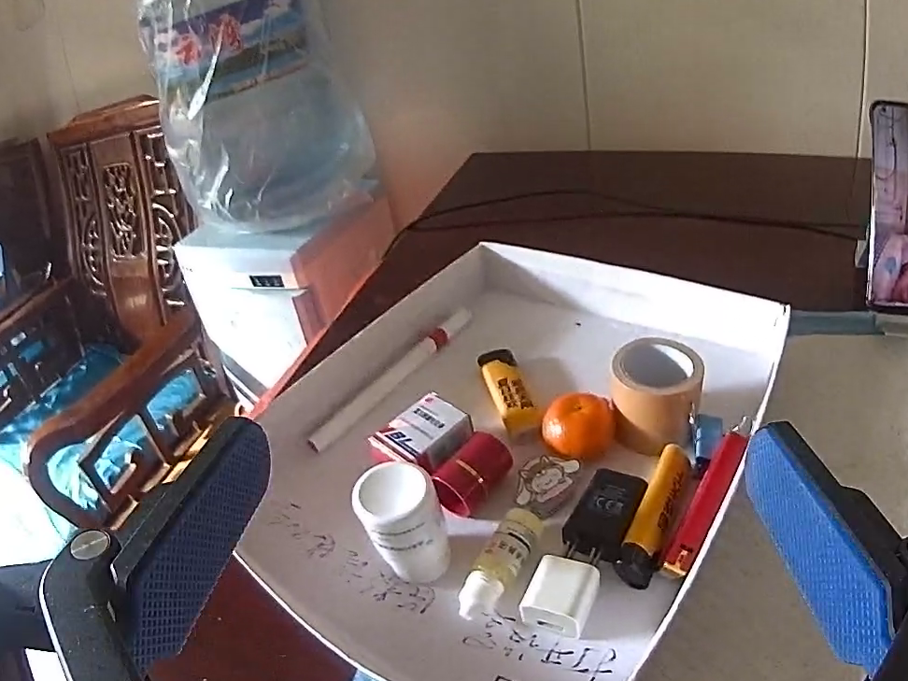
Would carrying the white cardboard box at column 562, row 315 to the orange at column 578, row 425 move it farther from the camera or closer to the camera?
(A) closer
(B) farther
(A)
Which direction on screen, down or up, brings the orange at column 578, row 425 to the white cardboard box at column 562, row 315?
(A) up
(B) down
(A)
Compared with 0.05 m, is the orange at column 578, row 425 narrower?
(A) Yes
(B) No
(A)
